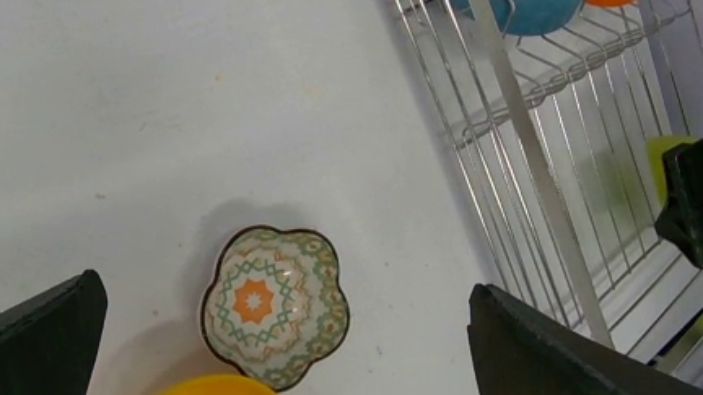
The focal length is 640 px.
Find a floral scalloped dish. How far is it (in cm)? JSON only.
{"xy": [274, 311], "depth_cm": 41.0}
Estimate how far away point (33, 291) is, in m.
0.340
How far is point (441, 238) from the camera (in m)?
0.499
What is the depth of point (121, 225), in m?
0.366
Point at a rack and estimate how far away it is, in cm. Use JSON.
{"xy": [549, 117], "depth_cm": 57.3}
